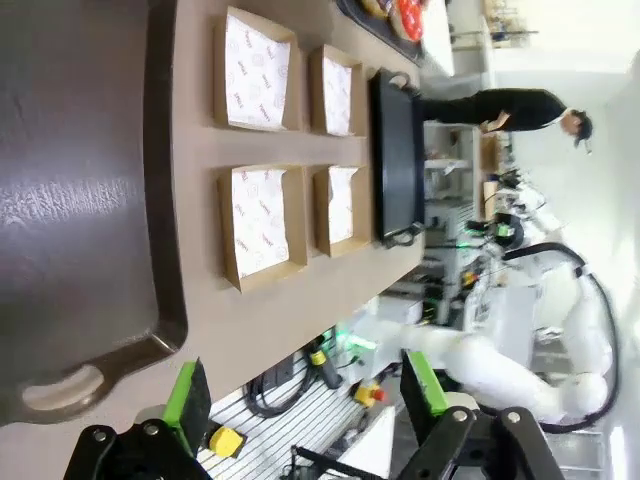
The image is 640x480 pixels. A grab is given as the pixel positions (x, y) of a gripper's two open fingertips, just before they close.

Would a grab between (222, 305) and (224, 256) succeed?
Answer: No

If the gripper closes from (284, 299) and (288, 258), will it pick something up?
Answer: No

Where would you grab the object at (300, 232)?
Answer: [[263, 257], [266, 295]]

